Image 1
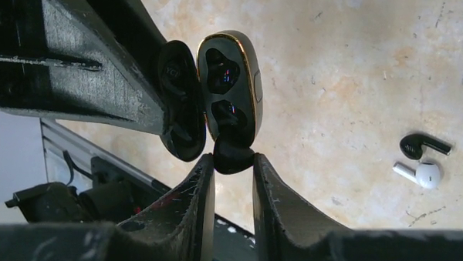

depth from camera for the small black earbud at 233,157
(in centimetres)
about 14 centimeters
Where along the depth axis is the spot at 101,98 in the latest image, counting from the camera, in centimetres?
about 14 centimeters
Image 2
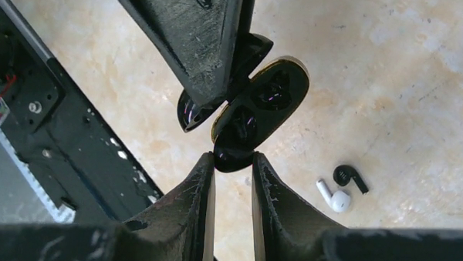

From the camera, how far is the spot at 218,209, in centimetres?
about 32 centimeters
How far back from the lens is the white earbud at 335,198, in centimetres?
about 27 centimeters
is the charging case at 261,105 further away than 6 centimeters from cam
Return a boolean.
true
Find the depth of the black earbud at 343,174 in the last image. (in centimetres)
about 27 centimeters
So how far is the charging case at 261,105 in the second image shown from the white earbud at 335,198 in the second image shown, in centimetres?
about 16 centimeters
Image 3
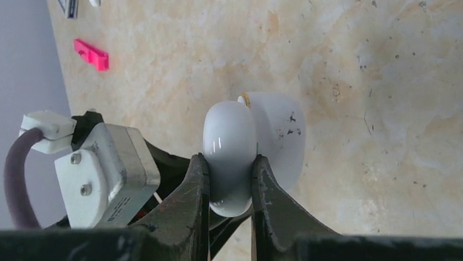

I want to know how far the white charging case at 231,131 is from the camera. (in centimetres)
about 13 centimeters
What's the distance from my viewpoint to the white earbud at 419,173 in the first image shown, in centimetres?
about 23 centimeters
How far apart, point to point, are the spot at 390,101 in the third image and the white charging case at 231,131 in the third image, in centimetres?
about 13 centimeters
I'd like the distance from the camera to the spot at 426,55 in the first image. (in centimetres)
about 22 centimeters
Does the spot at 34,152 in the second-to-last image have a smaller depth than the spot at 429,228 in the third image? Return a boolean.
false
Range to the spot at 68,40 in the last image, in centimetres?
about 72 centimeters
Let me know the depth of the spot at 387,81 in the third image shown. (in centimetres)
about 21 centimeters
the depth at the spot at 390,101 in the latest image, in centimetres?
about 21 centimeters
